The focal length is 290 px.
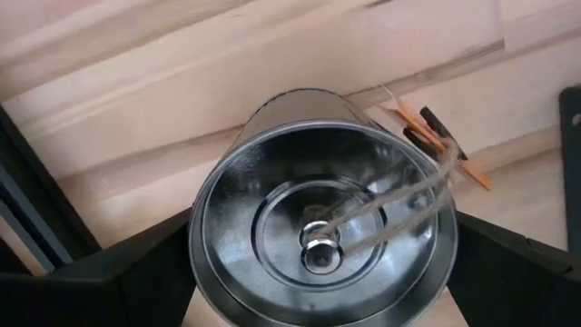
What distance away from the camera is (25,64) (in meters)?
0.15

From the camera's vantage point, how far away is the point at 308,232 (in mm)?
77

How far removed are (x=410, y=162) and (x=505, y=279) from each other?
0.118 ft

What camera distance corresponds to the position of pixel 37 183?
0.528 feet

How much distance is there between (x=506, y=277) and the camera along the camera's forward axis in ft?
0.23

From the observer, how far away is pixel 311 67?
0.493 ft

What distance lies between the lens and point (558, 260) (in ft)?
0.21

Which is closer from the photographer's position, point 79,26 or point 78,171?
point 79,26

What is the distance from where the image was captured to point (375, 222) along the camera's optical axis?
79mm

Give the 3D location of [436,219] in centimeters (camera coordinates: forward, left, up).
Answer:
(8.0, -3.9, -1.5)

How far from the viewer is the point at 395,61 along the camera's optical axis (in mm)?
149

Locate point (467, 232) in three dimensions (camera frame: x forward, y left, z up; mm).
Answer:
(82, -49, -19)

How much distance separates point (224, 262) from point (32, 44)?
155 mm

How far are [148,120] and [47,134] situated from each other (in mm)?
59

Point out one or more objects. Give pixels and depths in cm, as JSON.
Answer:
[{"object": "silver holder", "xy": [320, 238], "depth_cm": 7.5}]

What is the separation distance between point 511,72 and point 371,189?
130 millimetres

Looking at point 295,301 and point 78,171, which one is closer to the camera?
point 295,301

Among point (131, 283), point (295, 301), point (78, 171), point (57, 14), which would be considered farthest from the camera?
point (78, 171)
